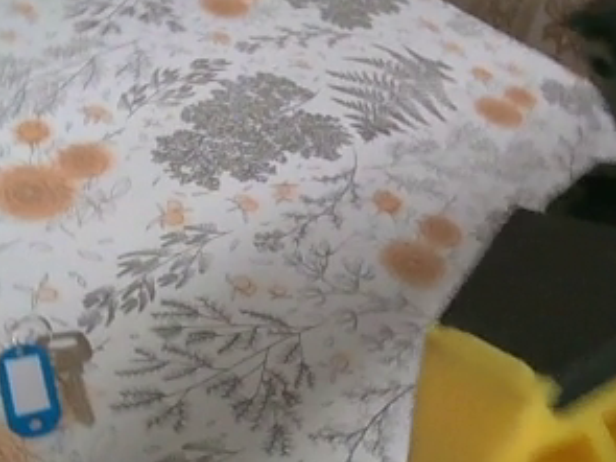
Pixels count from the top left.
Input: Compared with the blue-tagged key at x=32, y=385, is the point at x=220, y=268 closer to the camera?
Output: No
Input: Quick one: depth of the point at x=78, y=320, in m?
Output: Looks like 0.395 m.
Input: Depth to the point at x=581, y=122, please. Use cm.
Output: About 66.7 cm from the camera.
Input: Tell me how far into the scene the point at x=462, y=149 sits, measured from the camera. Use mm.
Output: It's roughly 593 mm from the lens.
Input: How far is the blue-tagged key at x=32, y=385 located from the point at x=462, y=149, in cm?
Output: Best guess: 35.5 cm.
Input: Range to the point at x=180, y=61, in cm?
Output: The point at x=180, y=61 sits about 59.4 cm away.
